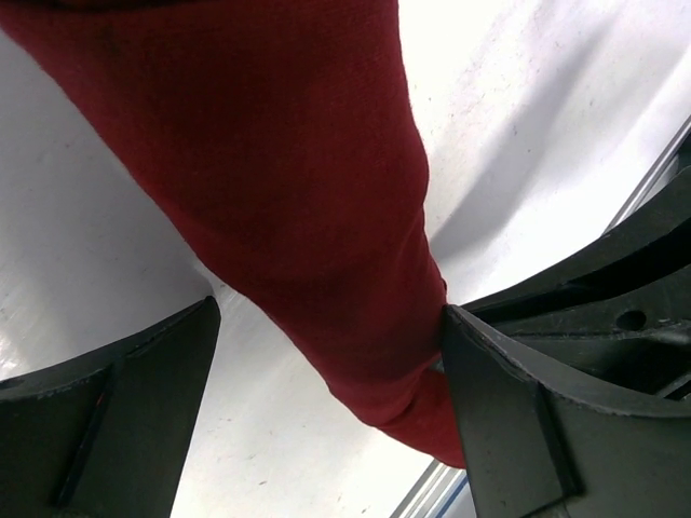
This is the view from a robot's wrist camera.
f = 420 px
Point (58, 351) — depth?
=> About 127 millimeters.
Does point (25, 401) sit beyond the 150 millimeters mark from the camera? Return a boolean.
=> False
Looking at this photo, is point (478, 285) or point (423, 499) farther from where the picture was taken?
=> Point (423, 499).
